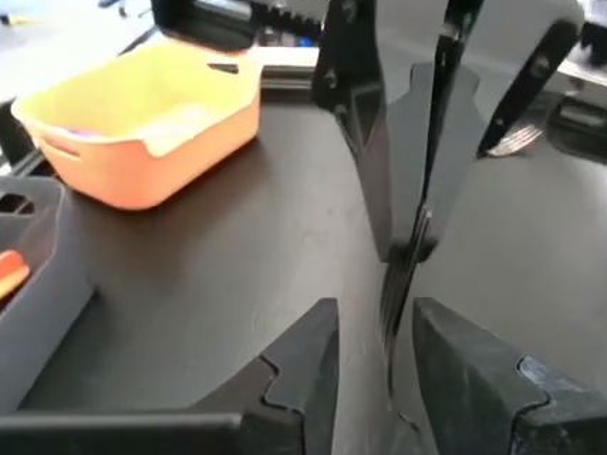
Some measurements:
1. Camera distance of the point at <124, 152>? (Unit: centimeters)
36.1
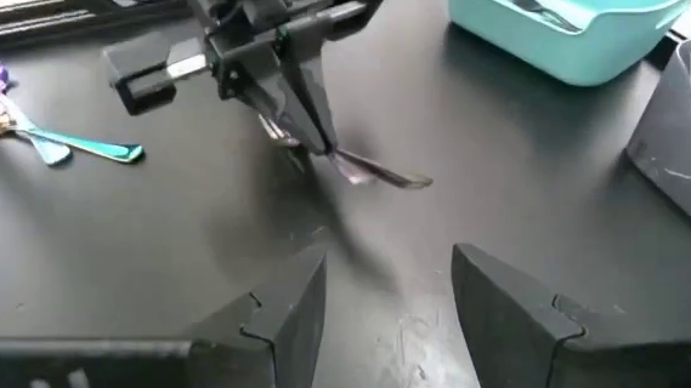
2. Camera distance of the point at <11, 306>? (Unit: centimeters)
24.7
